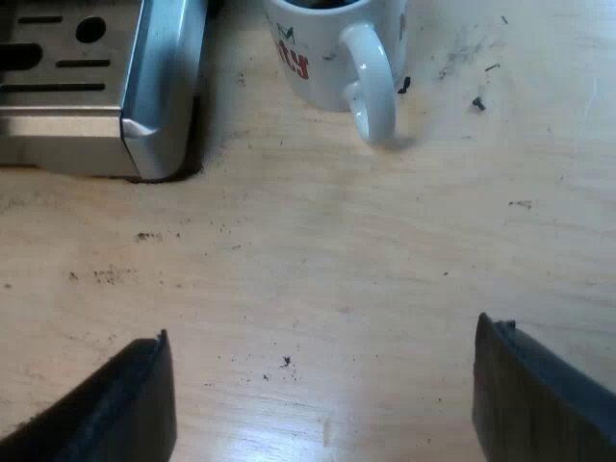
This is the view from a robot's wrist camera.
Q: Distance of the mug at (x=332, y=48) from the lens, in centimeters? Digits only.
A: 32.2
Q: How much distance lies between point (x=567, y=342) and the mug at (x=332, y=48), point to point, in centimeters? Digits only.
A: 20.5
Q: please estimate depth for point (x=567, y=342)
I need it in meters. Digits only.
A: 0.322
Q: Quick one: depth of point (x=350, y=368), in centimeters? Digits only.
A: 33.2
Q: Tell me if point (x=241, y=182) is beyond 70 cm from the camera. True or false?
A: false
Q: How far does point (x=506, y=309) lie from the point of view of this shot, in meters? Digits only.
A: 0.332
